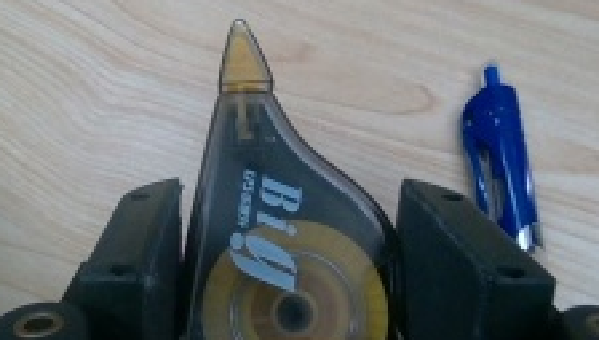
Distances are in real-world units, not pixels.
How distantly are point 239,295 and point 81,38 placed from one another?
0.460 feet

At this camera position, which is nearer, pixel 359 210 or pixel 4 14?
pixel 359 210

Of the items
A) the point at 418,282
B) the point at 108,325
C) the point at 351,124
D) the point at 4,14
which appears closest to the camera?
the point at 108,325

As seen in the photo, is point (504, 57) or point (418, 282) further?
point (504, 57)

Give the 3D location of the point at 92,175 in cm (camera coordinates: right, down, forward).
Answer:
(-6.2, 0.2, 16.7)

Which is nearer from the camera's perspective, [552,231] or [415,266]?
[415,266]

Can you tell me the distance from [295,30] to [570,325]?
14.4 centimetres

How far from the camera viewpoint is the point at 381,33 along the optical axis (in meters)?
0.196

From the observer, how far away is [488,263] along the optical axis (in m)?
0.078

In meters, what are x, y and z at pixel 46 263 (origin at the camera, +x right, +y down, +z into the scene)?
(-0.070, 0.026, 0.153)

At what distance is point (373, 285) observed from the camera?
0.091 meters

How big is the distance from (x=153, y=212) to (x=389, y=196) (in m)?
0.090

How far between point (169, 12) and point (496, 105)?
0.360 feet

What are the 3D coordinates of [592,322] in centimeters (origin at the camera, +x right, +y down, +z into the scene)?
(3.4, 1.8, 7.2)

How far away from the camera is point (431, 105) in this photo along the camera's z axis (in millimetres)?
182

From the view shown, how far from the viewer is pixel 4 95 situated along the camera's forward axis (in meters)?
0.182

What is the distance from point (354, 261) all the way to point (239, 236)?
0.060 ft

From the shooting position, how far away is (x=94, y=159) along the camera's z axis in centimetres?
17.0

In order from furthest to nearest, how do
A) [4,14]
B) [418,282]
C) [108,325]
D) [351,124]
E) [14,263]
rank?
1. [4,14]
2. [351,124]
3. [14,263]
4. [418,282]
5. [108,325]

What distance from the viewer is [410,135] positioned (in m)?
0.176

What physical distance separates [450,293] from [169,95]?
0.124 metres

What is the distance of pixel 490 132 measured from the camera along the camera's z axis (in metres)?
0.166

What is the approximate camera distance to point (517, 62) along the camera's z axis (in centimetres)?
19.0
